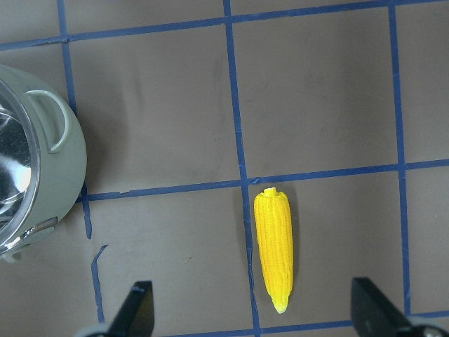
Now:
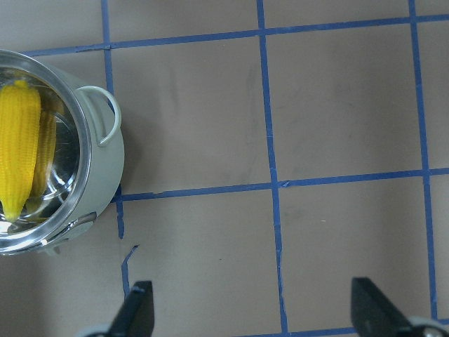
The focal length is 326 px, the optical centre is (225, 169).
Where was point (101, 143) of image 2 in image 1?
[52, 150]
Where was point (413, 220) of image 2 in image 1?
[387, 215]
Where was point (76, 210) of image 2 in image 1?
[29, 218]
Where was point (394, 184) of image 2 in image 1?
[368, 179]
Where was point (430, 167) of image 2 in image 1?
[406, 161]
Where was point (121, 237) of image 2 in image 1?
[89, 237]
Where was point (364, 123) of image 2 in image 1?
[337, 116]
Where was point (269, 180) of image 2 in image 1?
[239, 177]
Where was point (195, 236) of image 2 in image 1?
[164, 235]
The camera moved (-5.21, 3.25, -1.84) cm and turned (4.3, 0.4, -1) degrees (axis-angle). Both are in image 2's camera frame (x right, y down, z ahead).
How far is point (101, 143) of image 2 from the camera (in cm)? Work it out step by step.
In image 1: (52, 150)
Lens distortion: small
Corrected for the turn = (52, 150) rotated by (-4.3, -0.4, 1) degrees = (50, 171)
Parallax in x = 50 - 101 = -51 px
Pixels from centre = 50 - 225 = -175 px
Depth = (focal length · move right - pixels from centre · move ahead) / parallax = (326 · (-5.21) - (-175) · (-1.84)) / (-51) = (-1698.46 - 322) / (-51) = -2020.46 / (-51) = 39.6 cm
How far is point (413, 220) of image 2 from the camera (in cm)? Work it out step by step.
In image 1: (387, 215)
Lens distortion: small
Corrected for the turn = (387, 215) rotated by (-4.3, -0.4, 1) degrees = (385, 243)
Parallax in x = 385 - 413 = -28 px
Pixels from centre = 385 - 225 = 160 px
Depth = (focal length · move right - pixels from centre · move ahead) / parallax = (326 · (-5.21) - 160 · (-1.84)) / (-28) = (-1698.46 - (-294.4)) / (-28) = -1404.06 / (-28) = 50.1 cm
